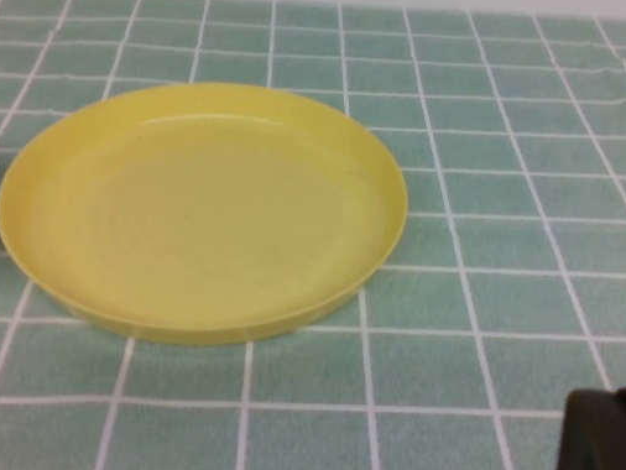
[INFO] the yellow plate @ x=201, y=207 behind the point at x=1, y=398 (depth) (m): 0.09
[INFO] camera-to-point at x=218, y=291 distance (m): 0.34
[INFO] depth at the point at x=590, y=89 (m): 0.50
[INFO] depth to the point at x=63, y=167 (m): 0.40
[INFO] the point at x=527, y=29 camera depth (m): 0.56
